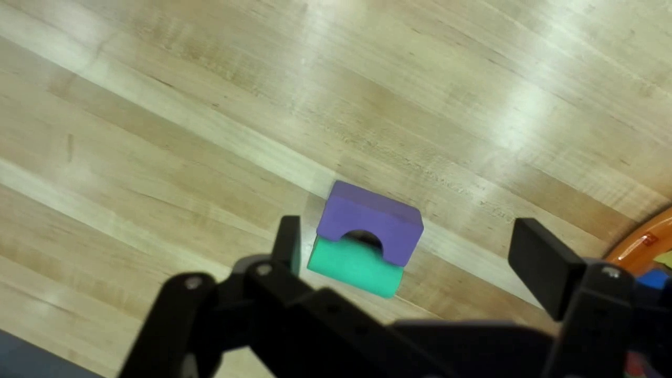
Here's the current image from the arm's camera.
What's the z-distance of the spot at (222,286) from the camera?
~11.2 cm
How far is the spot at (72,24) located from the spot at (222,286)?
~30.3 cm
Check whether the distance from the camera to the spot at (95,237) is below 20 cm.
no
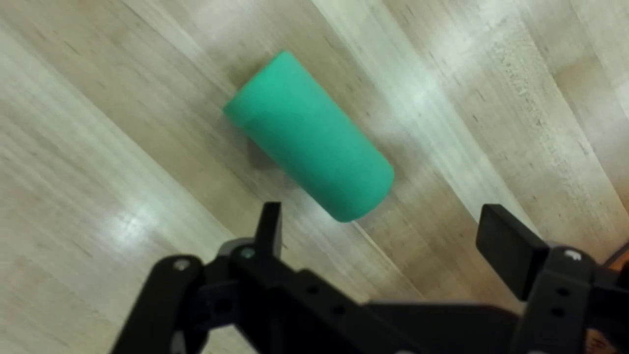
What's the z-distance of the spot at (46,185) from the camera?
~17.0 cm
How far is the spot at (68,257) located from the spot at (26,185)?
~4.0 cm
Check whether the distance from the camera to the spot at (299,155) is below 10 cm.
no
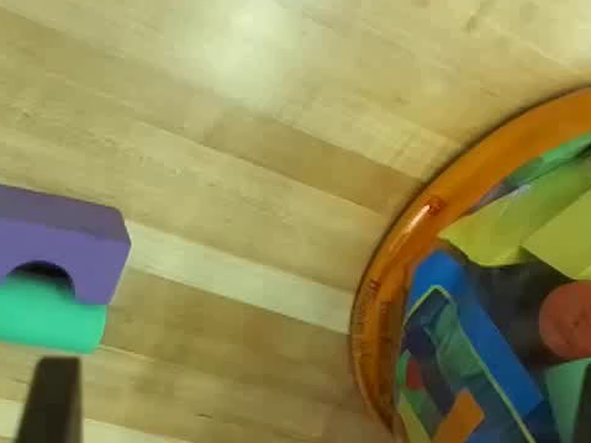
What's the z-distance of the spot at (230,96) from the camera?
~45.4 cm
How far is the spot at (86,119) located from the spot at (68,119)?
~0.9 cm
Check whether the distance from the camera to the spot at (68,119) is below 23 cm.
no
